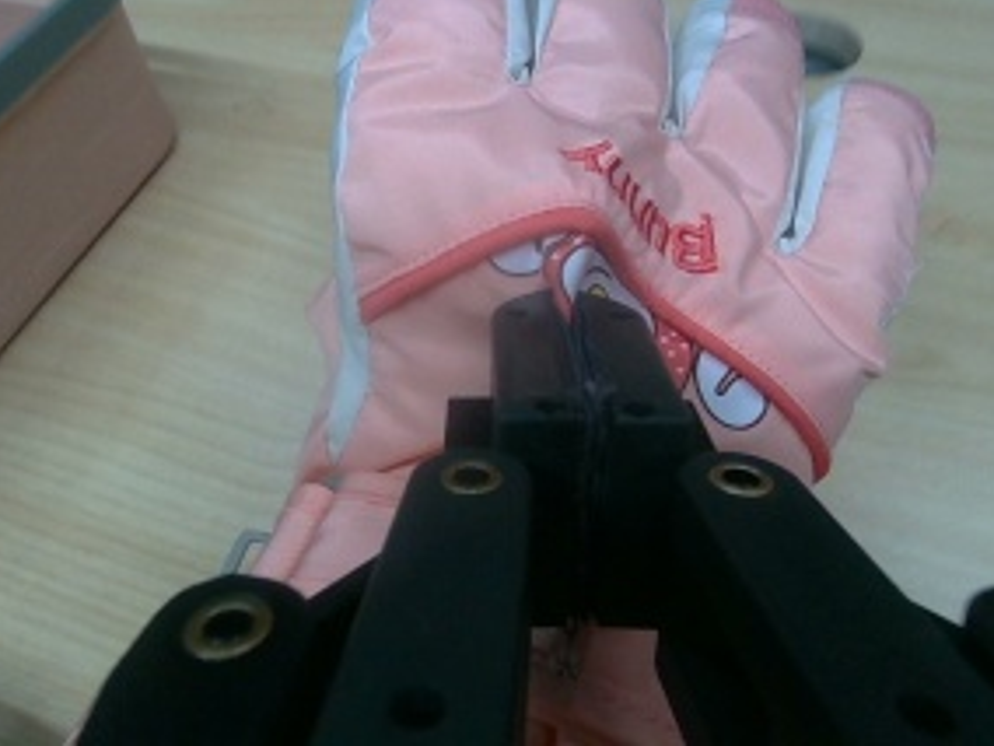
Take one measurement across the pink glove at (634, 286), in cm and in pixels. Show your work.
Real size ~ 9.2 cm
Endpoints: (336, 237), (882, 328)
Size in the image = sqrt((882 - 336)**2 + (328 - 237)**2) = 554 px
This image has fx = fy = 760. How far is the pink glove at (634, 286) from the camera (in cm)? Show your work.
Depth = focal length * real size / size in the image = 760 * 9.2 / 554 = 12.6 cm
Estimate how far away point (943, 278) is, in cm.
27.4
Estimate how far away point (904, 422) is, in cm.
24.3
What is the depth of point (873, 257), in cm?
13.1
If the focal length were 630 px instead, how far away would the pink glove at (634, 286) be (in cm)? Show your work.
Depth = focal length * real size / size in the image = 630 * 9.2 / 554 = 10.5 cm
